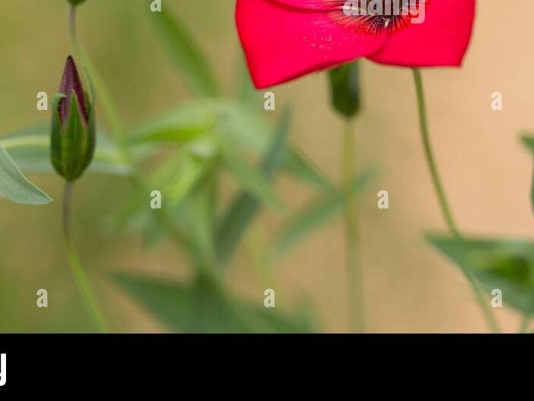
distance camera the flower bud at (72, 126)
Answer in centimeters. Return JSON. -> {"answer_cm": 15.0}
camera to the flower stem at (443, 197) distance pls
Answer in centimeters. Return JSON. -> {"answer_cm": 15.5}
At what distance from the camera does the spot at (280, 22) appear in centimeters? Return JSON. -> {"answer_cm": 15.7}
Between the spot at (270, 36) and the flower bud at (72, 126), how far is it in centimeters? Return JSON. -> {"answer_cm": 2.2}
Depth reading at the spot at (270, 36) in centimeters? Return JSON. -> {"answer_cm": 15.4}
